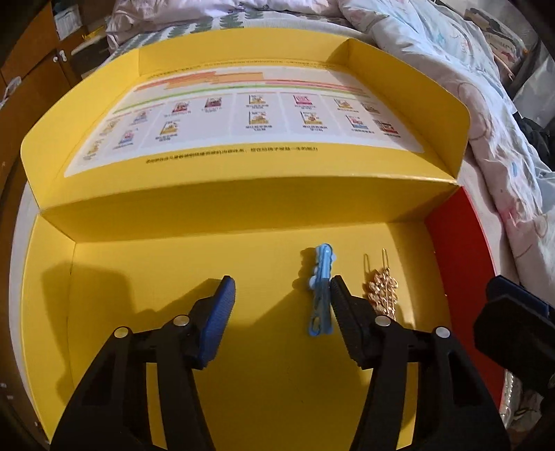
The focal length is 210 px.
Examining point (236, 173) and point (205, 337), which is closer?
point (205, 337)

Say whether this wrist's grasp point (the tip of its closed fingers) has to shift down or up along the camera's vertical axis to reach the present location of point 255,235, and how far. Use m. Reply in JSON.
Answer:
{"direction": "up", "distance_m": 0.029}

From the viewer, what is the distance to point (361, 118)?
0.141 metres

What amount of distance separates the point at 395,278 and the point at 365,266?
0.086ft

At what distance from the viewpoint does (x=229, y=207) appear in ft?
0.386

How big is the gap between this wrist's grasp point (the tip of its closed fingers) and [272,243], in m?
0.025

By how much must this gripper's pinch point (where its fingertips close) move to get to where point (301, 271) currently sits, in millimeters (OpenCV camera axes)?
(15, -6, 2)

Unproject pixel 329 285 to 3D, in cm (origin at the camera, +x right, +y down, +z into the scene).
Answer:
(2.9, 3.4, 11.8)

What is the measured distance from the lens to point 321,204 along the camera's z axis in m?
0.125

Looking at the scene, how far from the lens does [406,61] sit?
10.36 inches

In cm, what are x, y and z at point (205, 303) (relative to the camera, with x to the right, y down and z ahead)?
(-3.3, 3.5, 8.9)

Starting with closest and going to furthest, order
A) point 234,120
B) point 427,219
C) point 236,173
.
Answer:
point 236,173, point 234,120, point 427,219

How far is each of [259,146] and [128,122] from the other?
0.404 ft

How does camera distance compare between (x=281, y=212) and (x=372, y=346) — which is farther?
(x=281, y=212)

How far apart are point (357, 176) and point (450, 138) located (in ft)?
0.311

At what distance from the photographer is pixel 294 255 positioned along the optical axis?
13.7 cm

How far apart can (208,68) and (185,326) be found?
0.268m

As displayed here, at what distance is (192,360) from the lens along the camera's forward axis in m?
0.061

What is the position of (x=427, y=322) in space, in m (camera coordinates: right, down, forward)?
(0.110, 0.071, 0.118)

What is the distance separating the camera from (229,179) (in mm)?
99

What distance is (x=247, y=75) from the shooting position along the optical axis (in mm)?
181

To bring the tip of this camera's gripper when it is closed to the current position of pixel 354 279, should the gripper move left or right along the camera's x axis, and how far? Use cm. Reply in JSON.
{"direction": "right", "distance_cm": 4.9}

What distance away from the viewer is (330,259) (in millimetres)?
128

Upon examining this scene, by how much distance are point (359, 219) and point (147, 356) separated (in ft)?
0.484

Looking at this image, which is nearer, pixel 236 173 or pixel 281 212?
pixel 236 173

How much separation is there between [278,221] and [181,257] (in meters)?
0.069

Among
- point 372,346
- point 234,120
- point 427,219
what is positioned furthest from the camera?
point 427,219
